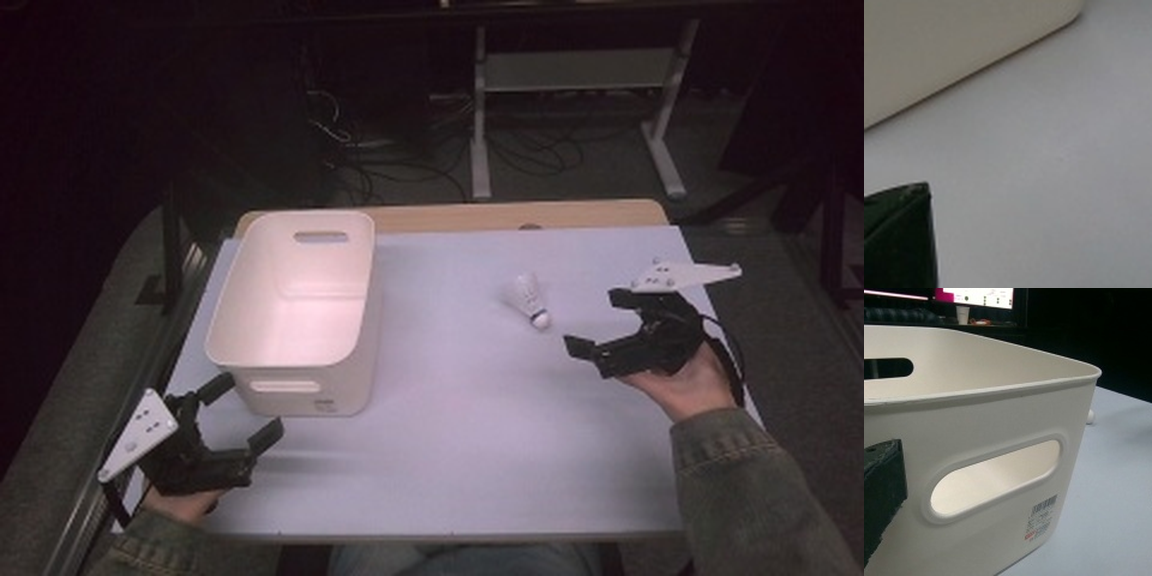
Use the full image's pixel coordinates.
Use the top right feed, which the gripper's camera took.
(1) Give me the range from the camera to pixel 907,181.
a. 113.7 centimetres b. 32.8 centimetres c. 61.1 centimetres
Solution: b. 32.8 centimetres
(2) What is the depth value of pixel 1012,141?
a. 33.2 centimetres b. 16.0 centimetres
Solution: a. 33.2 centimetres
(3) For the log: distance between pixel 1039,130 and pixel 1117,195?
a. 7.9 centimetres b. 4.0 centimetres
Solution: a. 7.9 centimetres
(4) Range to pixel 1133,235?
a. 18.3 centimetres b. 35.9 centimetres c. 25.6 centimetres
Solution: c. 25.6 centimetres
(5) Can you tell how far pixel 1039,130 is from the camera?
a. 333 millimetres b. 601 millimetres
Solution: a. 333 millimetres
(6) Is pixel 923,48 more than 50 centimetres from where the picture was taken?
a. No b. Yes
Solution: a. No
